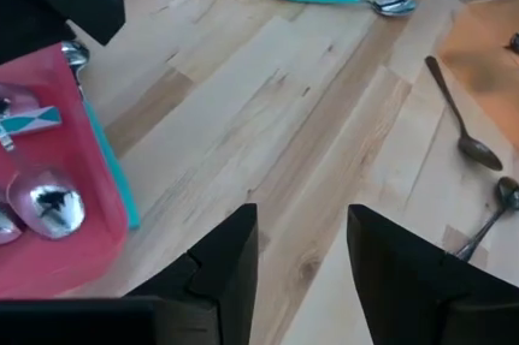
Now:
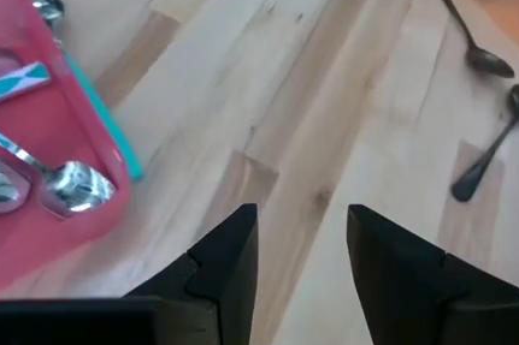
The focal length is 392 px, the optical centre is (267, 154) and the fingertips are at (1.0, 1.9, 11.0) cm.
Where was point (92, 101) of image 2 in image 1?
[100, 147]
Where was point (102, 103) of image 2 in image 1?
[110, 149]
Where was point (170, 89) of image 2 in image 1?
[176, 144]
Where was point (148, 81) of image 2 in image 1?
[157, 133]
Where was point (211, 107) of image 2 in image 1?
[213, 166]
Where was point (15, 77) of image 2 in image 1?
[28, 117]
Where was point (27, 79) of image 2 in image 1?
[38, 121]
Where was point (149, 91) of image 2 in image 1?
[157, 144]
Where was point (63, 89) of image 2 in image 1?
[75, 132]
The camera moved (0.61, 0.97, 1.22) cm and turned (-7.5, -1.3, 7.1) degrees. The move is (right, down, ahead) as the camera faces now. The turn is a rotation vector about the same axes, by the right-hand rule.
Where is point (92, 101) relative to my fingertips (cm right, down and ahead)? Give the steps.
Same point in image 1: (100, 147)
Lens distortion: small
With the camera's turn undone = (100, 147) rotated by (7.5, 1.3, -7.1) degrees = (106, 116)
Parallax in y = 116 - 101 = 15 px
Pixels from centre = 116 - 154 = -38 px
Depth = (focal length * move down - pixels from centre * move ahead) / parallax = (392 * 0.97 - (-38) * 1.22) / 15 = (380.24 - (-46.36)) / 15 = 426.6 / 15 = 28.4 cm
Right of the camera = (x - centre x) * depth / focal length = (92 - 267) * 28.4 / 392 = -12.7 cm
Down from the camera = (y - centre y) * depth / focal length = (101 - 154) * 28.4 / 392 = -3.8 cm
From the fingertips = (right, down, depth) - fingertips = (-12.7, -3.8, 28.4) - (1.0, 1.9, 11.0) = (-13.7, -5.7, 17.4) cm
Would the fingertips close on that exact spot? no
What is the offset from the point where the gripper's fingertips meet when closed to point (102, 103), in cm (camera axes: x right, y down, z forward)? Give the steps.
Same point in image 1: (110, 149)
Lens distortion: small
With the camera's turn undone = (110, 149) rotated by (7.5, 1.3, -7.1) degrees = (117, 117)
Parallax in x = 117 - 102 = 15 px
Pixels from centre = 117 - 267 = -150 px
Depth = (focal length * move right - pixels from centre * move ahead) / parallax = (392 * 0.61 - (-150) * 1.22) / 15 = (239.12 - (-183)) / 15 = 422.12 / 15 = 28.1 cm
Right of the camera = (x - centre x) * depth / focal length = (102 - 267) * 28.1 / 392 = -11.8 cm
Down from the camera = (y - centre y) * depth / focal length = (103 - 154) * 28.1 / 392 = -3.7 cm
From the fingertips = (right, down, depth) - fingertips = (-11.8, -3.7, 28.1) - (1.0, 1.9, 11.0) = (-12.8, -5.6, 17.1) cm
Would the fingertips close on that exact spot? no
